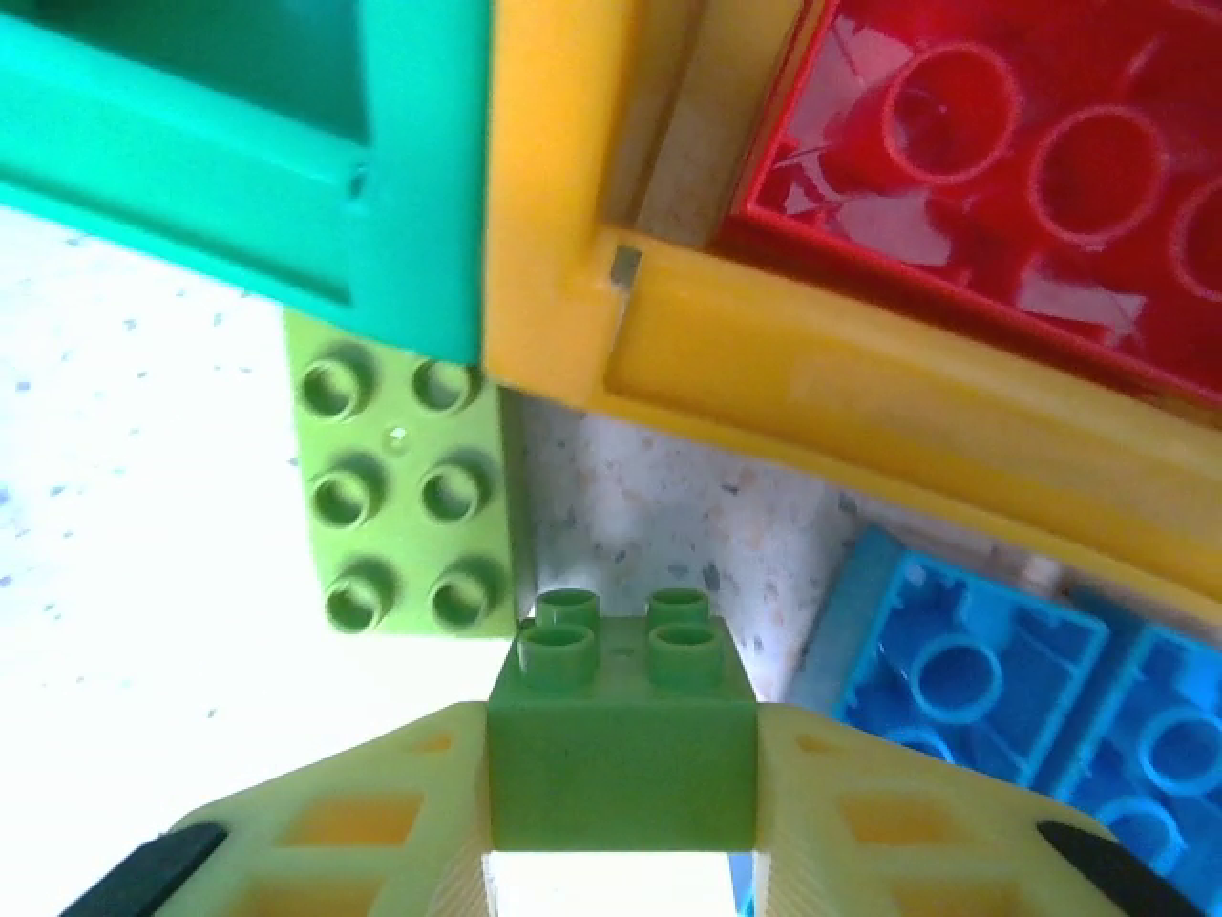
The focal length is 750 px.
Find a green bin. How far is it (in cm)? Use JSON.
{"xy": [251, 134], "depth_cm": 7.9}
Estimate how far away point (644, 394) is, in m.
0.090
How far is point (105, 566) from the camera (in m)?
0.135
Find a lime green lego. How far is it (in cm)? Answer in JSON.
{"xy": [398, 488], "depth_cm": 11.0}
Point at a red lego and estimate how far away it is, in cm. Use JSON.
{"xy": [1012, 172], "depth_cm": 7.5}
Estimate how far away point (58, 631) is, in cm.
13.8
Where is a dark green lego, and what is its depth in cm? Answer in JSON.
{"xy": [615, 734], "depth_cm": 8.3}
